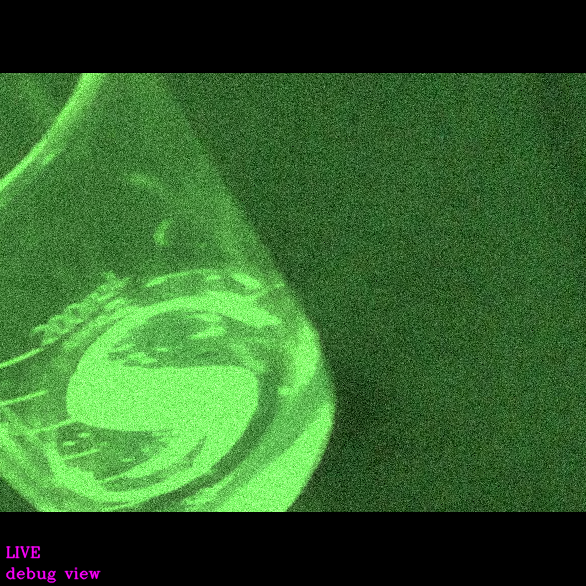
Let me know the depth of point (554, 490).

It's 8.7in away.

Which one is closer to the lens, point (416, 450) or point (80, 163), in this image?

That's point (80, 163).

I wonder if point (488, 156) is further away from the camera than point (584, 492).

Yes.

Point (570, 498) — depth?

Maybe 8.6in.

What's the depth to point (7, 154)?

Roughly 8.6in.

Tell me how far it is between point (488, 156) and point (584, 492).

Approximately 3.4in.

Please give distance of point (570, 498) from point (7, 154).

I get 4.6in.

